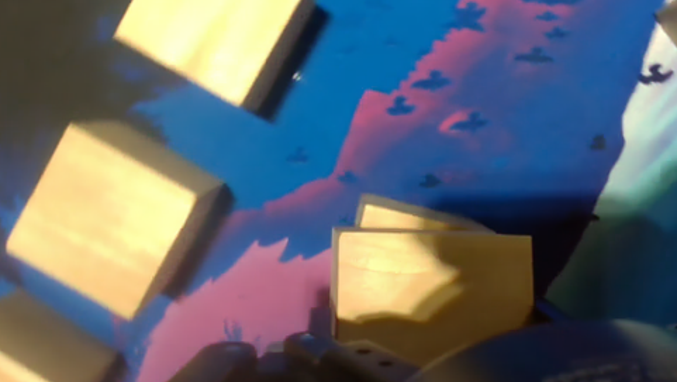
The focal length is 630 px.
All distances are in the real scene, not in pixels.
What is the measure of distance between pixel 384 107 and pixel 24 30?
182 mm

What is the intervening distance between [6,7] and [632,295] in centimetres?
34.1

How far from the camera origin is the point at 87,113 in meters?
0.313

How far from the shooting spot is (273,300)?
32.2cm

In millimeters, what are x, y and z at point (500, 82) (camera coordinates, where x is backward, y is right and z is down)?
(-313, 79, -53)

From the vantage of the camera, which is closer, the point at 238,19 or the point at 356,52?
the point at 238,19

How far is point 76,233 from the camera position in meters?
0.261

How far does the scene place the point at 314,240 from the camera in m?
0.320

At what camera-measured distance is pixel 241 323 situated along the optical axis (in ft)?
1.058

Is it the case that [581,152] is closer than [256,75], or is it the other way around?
[256,75]

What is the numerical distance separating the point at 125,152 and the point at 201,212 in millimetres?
48

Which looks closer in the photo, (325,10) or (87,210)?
(87,210)

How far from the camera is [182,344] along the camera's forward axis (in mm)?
323

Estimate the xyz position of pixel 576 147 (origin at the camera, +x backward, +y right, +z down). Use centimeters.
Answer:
(-31.7, 11.7, -2.2)

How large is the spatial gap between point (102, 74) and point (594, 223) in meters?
0.255

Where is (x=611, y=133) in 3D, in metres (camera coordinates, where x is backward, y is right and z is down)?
(-0.316, 0.134, -0.028)

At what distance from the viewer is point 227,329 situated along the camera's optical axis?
32.3cm

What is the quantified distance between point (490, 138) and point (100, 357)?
21.7 centimetres

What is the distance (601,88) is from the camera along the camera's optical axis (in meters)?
0.314

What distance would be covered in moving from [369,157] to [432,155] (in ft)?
0.103

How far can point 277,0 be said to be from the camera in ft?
0.833
